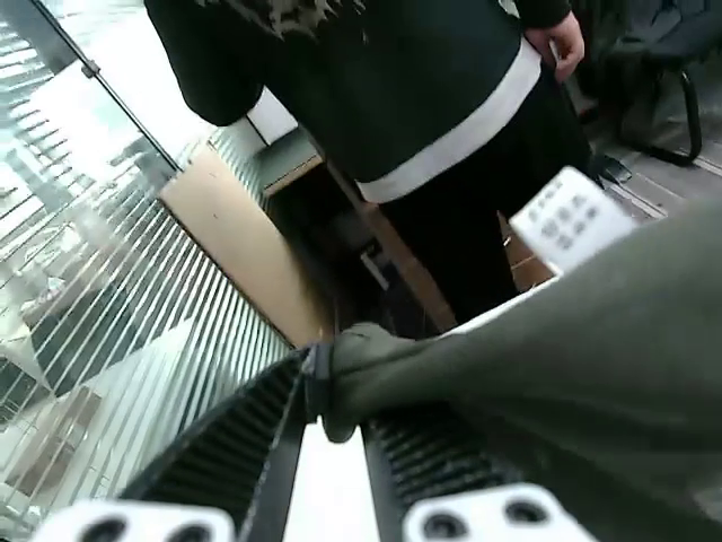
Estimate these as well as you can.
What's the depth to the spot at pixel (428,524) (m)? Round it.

0.07

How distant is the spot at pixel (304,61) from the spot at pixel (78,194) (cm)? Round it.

63

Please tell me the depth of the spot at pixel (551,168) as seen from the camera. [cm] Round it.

95

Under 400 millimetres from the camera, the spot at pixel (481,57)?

No

